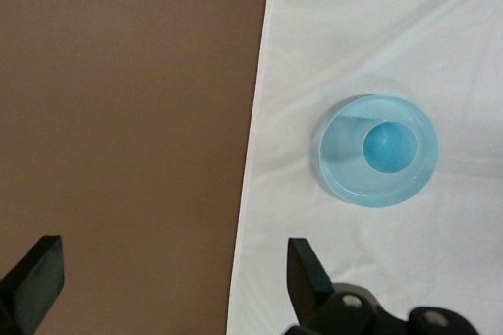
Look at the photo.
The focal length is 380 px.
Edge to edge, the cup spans 188 mm.
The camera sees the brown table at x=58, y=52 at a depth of 631 mm.
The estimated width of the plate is 187 mm.
